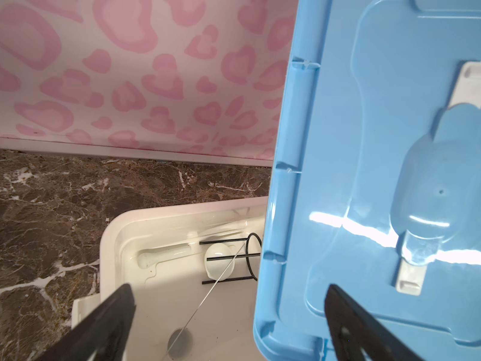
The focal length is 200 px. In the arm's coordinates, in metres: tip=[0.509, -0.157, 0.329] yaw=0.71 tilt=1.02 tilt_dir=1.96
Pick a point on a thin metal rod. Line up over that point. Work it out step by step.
Thin metal rod: pixel (246, 254)
Spot straight below the gripper: (139, 295)
Error right in the image: about 0.209 m
Error up in the image: about 0.072 m
Image right, in the arm's axes = (cos(yaw), sin(yaw)) = (cos(0.71), sin(0.71)) = (0.758, 0.652)
Image up, in the arm's axes = (-sin(yaw), cos(yaw)) = (-0.652, 0.758)
Move = error right * image right + error up * image up = 0.209 * (0.758, 0.652) + 0.072 * (-0.652, 0.758) = (0.111, 0.191) m
Target = tip + move = (0.509, -0.157) + (0.111, 0.191) = (0.620, 0.034) m
Distance to move = sqrt(0.111^2 + 0.191^2) = 0.221 m
Lined up before the move (within 0.02 m)? 0.221 >= 0.02, so no
